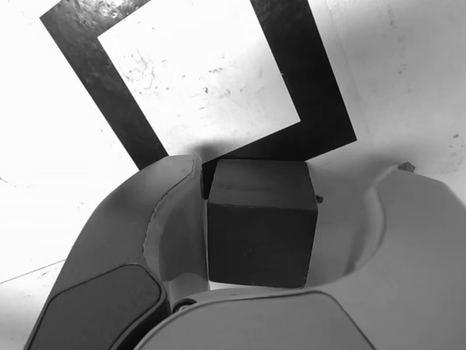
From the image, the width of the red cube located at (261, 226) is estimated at 3.8 cm.
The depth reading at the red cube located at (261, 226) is 12.1 cm.
